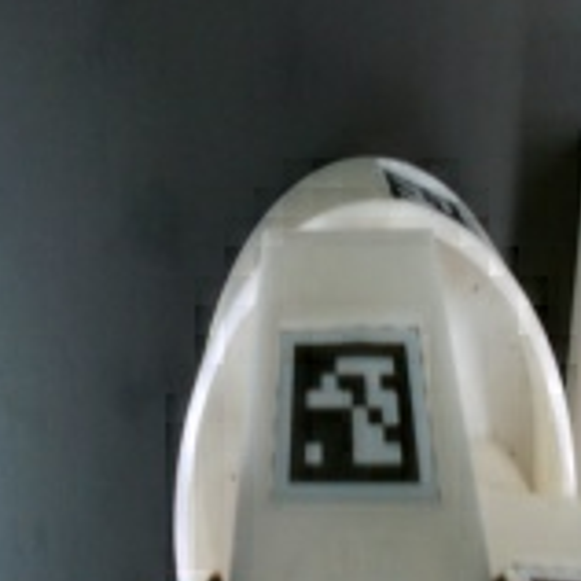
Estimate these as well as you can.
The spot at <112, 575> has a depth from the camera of 186 mm.
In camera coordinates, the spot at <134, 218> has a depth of 165 mm.
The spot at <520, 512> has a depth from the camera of 144 mm.
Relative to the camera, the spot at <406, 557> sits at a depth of 73 mm.
